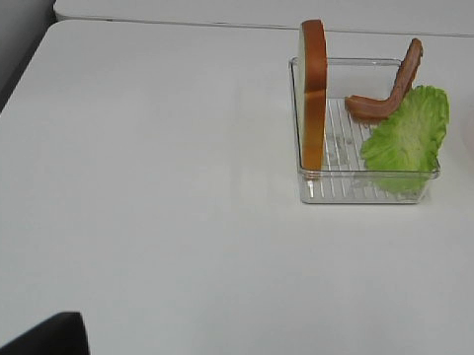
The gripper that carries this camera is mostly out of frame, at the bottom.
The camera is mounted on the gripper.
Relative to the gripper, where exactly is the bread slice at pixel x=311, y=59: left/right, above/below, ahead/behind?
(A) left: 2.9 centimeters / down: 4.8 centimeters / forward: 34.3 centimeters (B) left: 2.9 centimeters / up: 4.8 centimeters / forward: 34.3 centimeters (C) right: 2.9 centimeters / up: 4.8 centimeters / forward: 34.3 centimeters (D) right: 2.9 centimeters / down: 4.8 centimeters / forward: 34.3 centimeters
(C)
